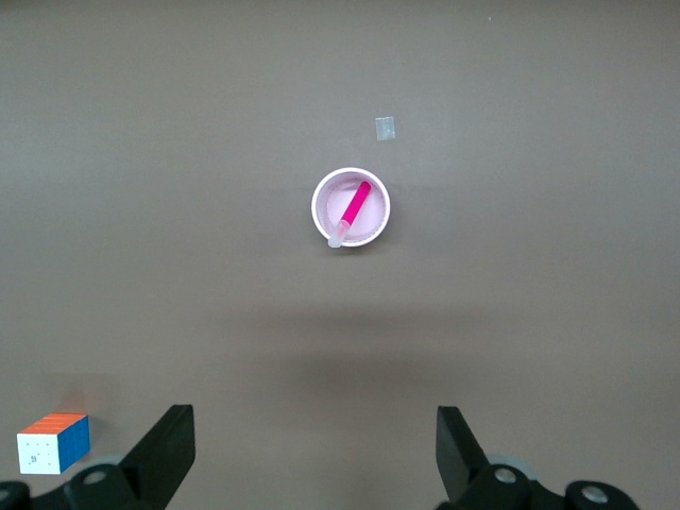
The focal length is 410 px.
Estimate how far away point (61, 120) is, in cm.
58.5
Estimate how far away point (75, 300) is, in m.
0.61
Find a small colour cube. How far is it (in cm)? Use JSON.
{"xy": [50, 445], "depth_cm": 57.9}
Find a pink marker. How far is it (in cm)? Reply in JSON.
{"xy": [338, 236], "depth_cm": 46.3}
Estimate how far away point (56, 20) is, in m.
0.57
